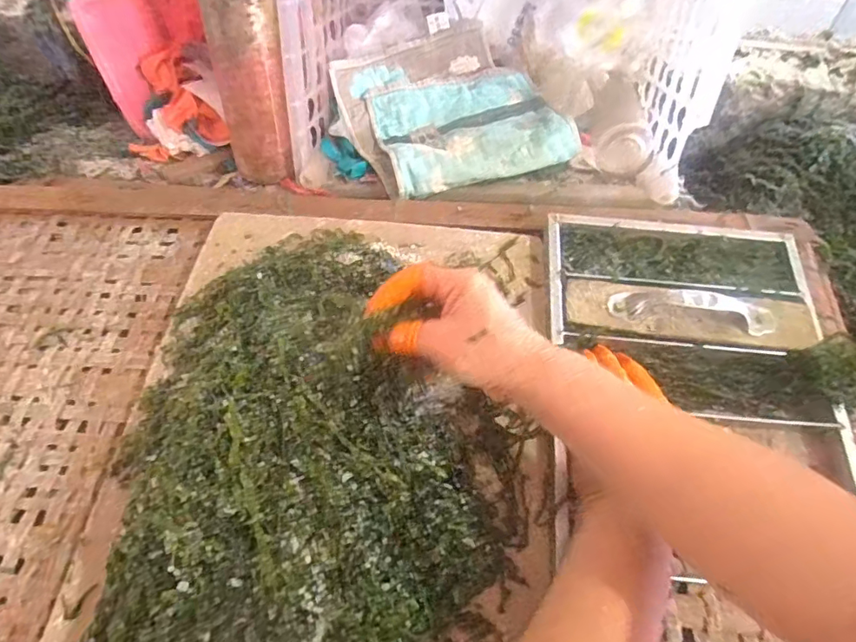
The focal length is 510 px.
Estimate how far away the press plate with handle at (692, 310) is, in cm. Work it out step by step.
Opposite edges: (565, 306), (821, 331)
True size ≈ 23.2 cm
Apparent size = √((821 − 565)² + (331 − 306)²) = 257 px
Depth = focal length × true size ÷ apparent size = 510 × 23.2 ÷ 257 = 46.0 cm
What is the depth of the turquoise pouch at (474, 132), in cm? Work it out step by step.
Opposite edges: (391, 163), (574, 121)
True size ≈ 23.6 cm
Apparent size = √((574 − 391)² + (163 − 121)²) = 188 px
Depth = focal length × true size ÷ apparent size = 510 × 23.6 ÷ 188 = 64.0 cm
